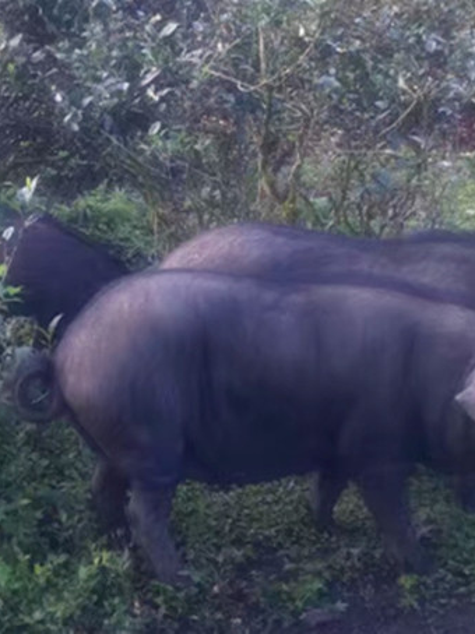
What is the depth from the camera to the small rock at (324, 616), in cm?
479.3
